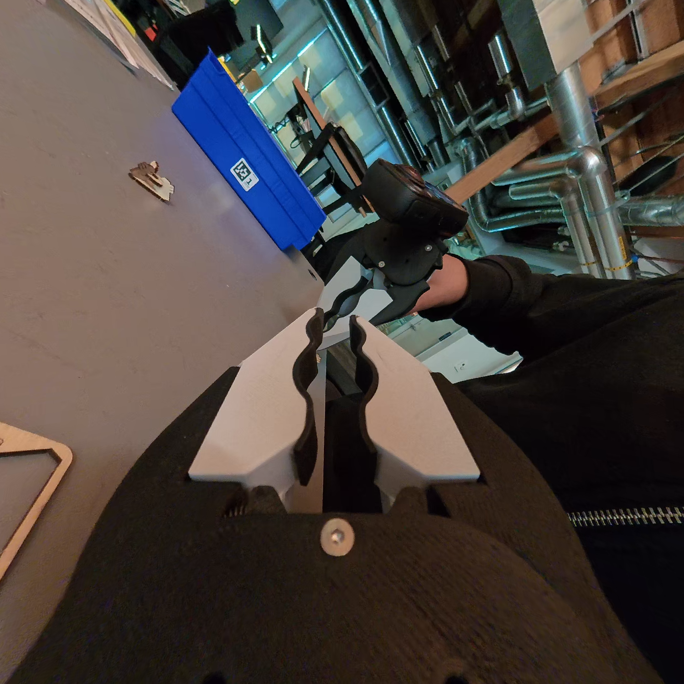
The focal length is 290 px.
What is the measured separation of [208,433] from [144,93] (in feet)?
1.71

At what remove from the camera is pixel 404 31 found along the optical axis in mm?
3597

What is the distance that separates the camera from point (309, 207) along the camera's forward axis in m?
0.50

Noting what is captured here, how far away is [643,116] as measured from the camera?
7.894 ft

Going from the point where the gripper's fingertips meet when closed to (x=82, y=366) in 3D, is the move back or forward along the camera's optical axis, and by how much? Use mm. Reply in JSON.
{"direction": "back", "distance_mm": 40}

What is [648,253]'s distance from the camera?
2537 millimetres

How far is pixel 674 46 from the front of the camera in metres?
1.97

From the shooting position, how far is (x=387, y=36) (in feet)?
13.52

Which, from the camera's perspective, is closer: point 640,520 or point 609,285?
point 640,520

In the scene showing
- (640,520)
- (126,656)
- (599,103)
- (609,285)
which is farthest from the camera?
(599,103)

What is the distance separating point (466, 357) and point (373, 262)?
3.19m

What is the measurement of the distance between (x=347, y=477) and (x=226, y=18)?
2.53 metres

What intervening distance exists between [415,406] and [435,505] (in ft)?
0.09

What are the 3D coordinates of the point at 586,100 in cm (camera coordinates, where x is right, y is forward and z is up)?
(179.2, 210.3, 176.6)

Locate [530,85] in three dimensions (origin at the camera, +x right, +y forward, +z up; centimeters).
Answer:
(144.8, 220.3, 197.0)

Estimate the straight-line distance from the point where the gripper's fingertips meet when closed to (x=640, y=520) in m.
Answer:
0.22

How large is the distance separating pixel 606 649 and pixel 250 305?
28.2 centimetres

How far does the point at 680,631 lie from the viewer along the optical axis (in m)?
0.14

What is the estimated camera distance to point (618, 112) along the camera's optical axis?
7.848 feet

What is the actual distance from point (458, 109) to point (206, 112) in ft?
15.62

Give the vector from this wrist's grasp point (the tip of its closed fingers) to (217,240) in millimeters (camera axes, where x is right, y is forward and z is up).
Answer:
(-133, 153, 94)

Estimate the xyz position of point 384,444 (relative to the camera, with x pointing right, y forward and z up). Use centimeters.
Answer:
(1.0, 7.1, -2.5)

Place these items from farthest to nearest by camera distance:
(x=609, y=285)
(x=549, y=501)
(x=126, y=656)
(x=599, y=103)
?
(x=599, y=103) → (x=609, y=285) → (x=549, y=501) → (x=126, y=656)

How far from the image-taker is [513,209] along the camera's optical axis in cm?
359.1

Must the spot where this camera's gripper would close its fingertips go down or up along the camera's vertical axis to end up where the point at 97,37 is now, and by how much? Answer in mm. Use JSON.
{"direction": "up", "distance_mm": 353}

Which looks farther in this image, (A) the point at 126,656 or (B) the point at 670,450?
(B) the point at 670,450

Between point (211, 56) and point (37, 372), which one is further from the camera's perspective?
point (211, 56)
